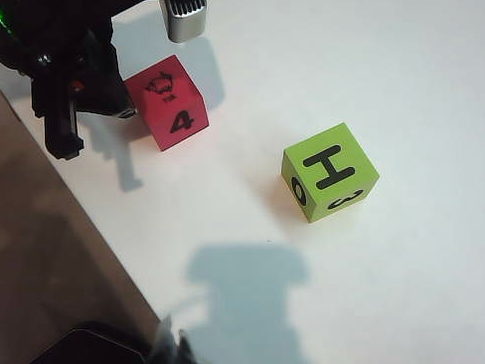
Relative to the gripper, how far over to the left or right is the red block at [166, 97]? (Unit: inches) Number only. Positive means right.

-1.5

Guess how far the red block at [166, 97] is from the lens. (Unit: inches) Number only.

14.4

how far r the fingers from the green block at [329, 173]
(Unit: inches) Number only.

10.0

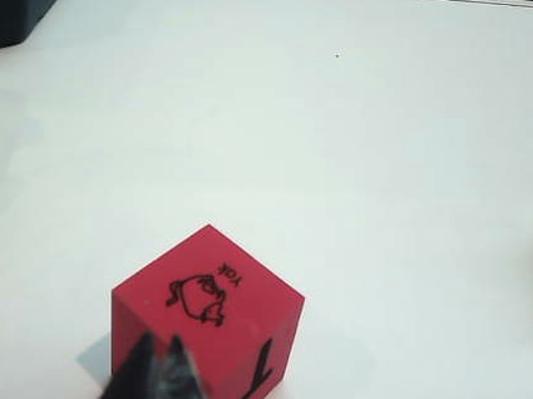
Relative to the gripper, how far over to the left or right is the red block at [206, 291]? (Unit: inches) Number only. Count right as positive.

0.2

Guess how far the red block at [206, 291] is from the lens. (Unit: inches) Number only.

8.0

